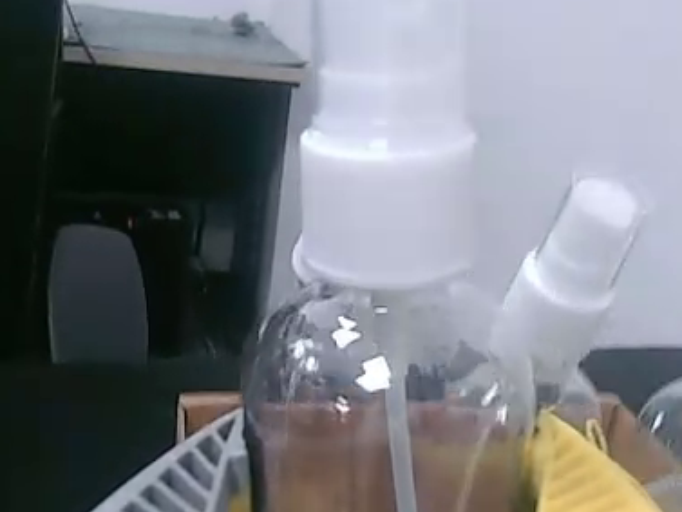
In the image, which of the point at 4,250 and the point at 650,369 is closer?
the point at 650,369

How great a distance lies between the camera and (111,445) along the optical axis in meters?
0.307

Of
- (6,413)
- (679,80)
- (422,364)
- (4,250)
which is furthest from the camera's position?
(679,80)

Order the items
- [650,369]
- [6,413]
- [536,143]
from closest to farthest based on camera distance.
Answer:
[6,413], [650,369], [536,143]

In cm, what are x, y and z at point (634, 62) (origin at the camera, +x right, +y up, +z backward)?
(35.9, 23.7, -100.6)

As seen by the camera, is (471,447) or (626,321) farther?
(626,321)

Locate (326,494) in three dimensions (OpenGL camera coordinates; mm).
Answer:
(-2, -32, -109)

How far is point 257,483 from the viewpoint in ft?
0.383

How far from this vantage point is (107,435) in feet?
1.027

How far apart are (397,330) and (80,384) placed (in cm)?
26.5

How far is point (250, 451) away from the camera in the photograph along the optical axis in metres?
0.117

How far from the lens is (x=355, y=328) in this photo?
0.108 meters

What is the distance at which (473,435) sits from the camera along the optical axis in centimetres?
10.6

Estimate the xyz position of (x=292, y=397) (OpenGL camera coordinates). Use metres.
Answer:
(-0.007, -0.019, -0.111)

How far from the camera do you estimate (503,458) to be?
10.8 cm

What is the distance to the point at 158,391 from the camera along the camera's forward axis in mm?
343

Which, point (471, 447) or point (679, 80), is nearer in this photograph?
point (471, 447)

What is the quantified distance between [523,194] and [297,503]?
1.154 metres

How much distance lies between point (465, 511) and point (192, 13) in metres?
1.298

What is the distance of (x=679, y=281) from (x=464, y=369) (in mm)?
900

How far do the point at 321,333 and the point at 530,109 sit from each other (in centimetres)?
115.4

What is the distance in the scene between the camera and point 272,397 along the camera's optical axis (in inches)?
4.46
